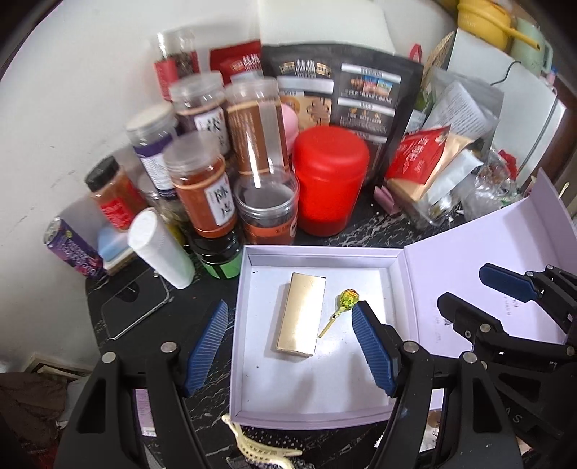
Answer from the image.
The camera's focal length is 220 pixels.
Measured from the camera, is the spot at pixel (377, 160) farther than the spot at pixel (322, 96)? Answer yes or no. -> yes
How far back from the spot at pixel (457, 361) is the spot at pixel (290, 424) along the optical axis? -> 11.8 centimetres
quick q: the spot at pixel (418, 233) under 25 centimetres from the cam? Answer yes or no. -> no
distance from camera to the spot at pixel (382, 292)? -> 30.3 centimetres
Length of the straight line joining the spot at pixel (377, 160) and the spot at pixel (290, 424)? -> 39.1 centimetres
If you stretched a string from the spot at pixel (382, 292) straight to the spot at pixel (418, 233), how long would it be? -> 15.0 centimetres
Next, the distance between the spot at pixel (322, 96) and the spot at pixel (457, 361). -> 33.5 centimetres
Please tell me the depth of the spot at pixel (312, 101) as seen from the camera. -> 27.8 centimetres
